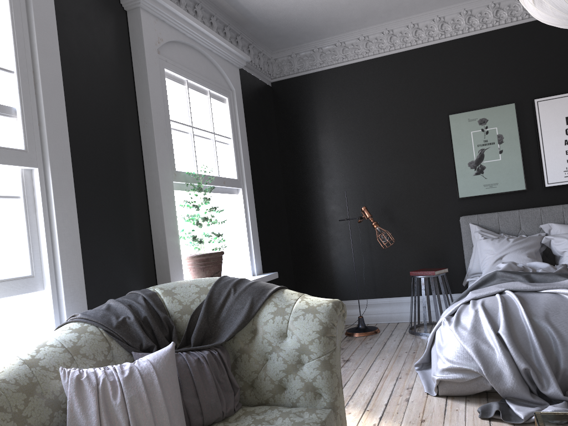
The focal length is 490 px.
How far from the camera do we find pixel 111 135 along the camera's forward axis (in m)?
3.70

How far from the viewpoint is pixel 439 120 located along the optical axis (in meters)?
6.29

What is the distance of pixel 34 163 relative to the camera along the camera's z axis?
2865mm

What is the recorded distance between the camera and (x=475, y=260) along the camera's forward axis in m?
5.81

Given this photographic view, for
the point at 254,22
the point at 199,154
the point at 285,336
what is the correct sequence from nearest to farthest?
the point at 285,336, the point at 199,154, the point at 254,22

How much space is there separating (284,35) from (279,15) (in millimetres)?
625

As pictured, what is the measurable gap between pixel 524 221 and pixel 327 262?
253cm

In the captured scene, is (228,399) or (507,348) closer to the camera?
(228,399)

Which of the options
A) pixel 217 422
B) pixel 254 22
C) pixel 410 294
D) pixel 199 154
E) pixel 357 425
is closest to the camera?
pixel 217 422

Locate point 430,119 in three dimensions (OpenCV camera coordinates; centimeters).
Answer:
(188, -133, 632)

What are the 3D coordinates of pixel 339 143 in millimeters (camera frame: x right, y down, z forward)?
(758, -1091, 6754)

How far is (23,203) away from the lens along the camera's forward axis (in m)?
2.83

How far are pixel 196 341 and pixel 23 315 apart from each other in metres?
1.30

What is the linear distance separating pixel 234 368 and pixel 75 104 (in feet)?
6.89

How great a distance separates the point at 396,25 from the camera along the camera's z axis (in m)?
6.36

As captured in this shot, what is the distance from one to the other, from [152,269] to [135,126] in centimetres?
117

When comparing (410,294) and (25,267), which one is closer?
(25,267)

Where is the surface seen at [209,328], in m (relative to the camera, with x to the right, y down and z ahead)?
(-0.42, 0.60, 2.77)

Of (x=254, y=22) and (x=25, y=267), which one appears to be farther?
(x=254, y=22)

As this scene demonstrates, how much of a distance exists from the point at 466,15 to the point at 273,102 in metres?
2.73

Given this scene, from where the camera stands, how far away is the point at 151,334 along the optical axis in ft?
8.62

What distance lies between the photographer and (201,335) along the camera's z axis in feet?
8.90

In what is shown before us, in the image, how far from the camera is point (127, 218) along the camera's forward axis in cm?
377
